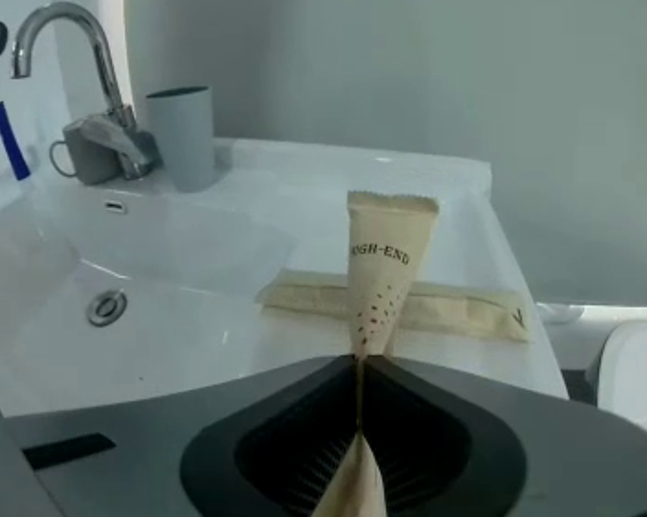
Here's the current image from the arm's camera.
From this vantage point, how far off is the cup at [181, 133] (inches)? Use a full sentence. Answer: The camera is separated from the cup at [181, 133] by 11.2 in.
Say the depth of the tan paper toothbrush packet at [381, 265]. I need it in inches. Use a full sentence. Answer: The distance between the lens and the tan paper toothbrush packet at [381, 265] is 4.5 in.
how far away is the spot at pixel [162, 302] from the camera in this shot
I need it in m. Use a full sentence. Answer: Relative to the camera, the spot at pixel [162, 302] sits at a depth of 0.359 m.
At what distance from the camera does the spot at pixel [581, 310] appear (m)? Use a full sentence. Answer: Measured from the camera, the spot at pixel [581, 310] is 0.471 m away.
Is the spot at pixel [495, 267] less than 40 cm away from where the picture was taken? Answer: Yes
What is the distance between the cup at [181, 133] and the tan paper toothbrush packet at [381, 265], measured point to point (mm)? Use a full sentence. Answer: The distance from the cup at [181, 133] to the tan paper toothbrush packet at [381, 265] is 292 mm.
